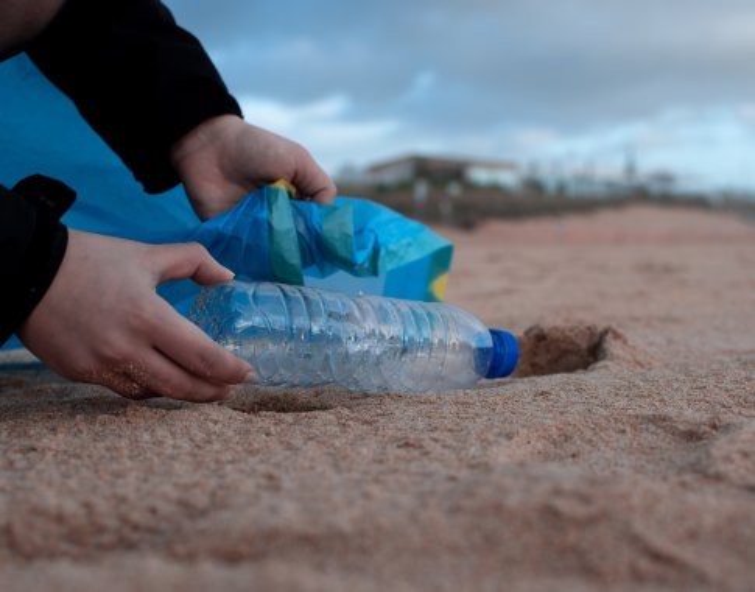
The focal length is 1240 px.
The blue bottle cap sits 76.6 centimetres from the camera.
The depth offset of pixel <338, 226> relative to pixel <49, 282> is 17.2 centimetres.
Between pixel <49, 282> and the blue bottle cap at <503, 354>, the distance is 29.5 centimetres.
In camera coordinates, the clear plastic bottle has a depth of 77.2 centimetres.
